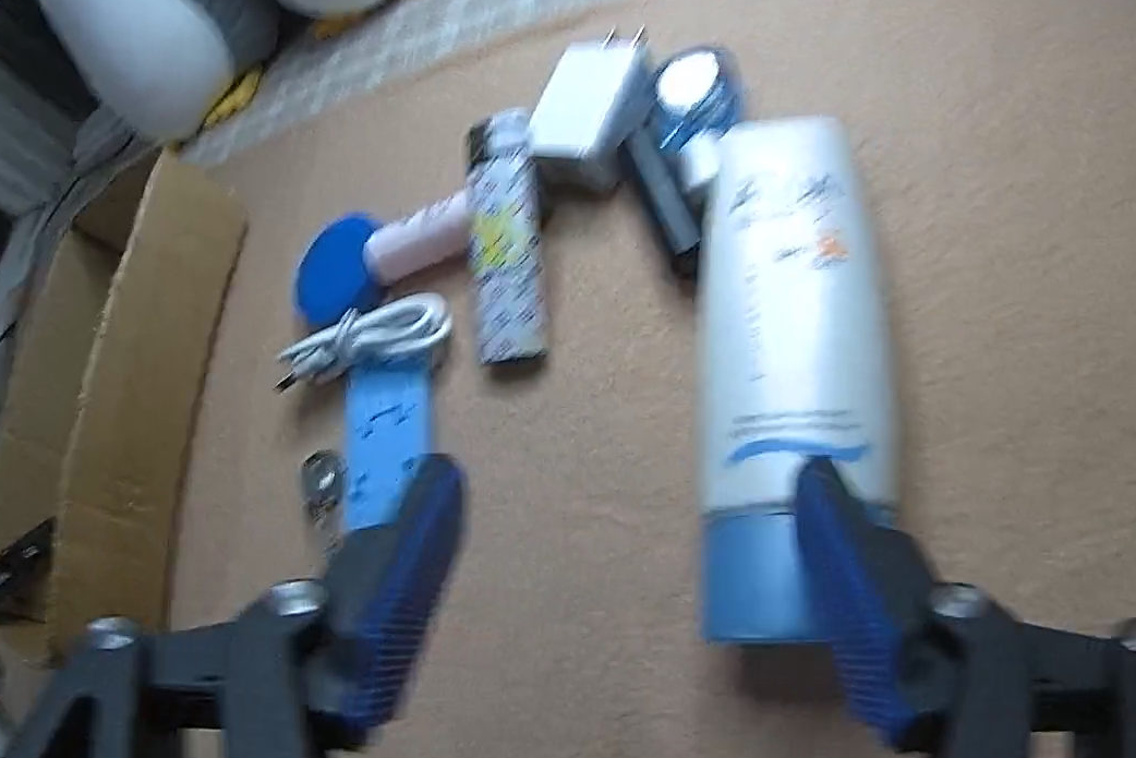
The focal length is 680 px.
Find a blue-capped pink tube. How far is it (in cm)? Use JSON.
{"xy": [395, 251], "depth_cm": 24.0}
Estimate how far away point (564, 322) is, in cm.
21.5
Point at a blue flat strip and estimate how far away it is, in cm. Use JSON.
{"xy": [389, 442], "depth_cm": 21.5}
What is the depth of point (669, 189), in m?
0.20
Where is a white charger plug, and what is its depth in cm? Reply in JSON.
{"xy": [585, 115], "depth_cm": 22.0}
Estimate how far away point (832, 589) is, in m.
0.09
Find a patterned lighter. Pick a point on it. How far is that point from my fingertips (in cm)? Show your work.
Where the fingertips would meet: pixel (631, 479), depth ≈ 12.9 cm
Patterned lighter: pixel (509, 256), depth ≈ 21.2 cm
Forward = object depth - fingertip depth = 21.2 - 12.9 = 8.3 cm
Right of the fingertips ≈ -3.8 cm
Down from the fingertips ≈ -4.8 cm
Total distance = √(forward² + right² + down²) = √(8.3² + (-3.8)² + (-4.8)²) = 10.3 cm
